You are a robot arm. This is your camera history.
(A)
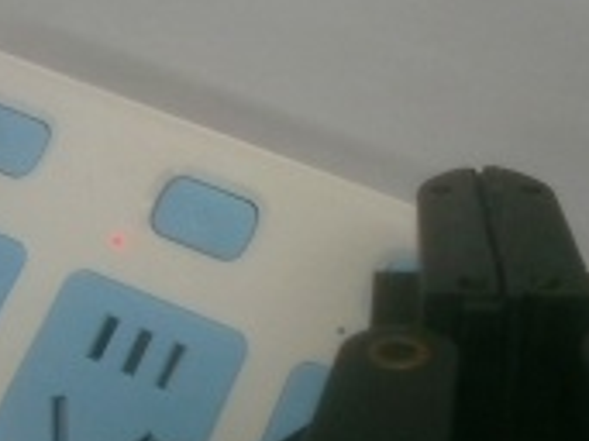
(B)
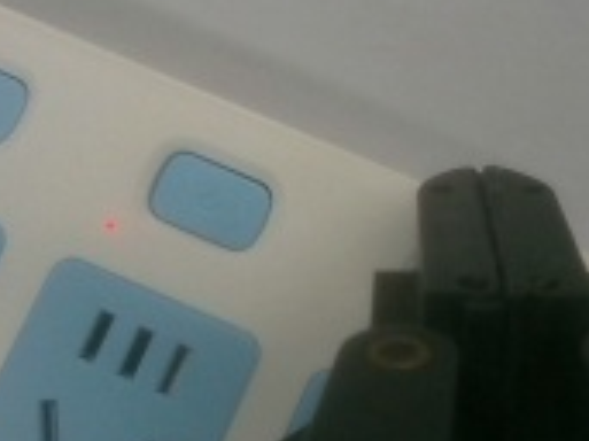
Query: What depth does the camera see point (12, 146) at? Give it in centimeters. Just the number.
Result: 12.2
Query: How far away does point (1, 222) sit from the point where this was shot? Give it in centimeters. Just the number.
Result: 12.1
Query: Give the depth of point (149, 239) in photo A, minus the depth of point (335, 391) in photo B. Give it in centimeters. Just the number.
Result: 6.9
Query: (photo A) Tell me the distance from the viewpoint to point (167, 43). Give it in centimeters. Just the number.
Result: 17.7
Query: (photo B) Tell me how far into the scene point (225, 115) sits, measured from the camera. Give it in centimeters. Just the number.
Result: 11.9
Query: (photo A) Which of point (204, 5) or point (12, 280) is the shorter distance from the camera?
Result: point (12, 280)
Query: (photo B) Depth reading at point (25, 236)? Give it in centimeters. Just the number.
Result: 12.0
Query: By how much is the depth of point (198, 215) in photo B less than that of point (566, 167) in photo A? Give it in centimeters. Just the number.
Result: 3.8
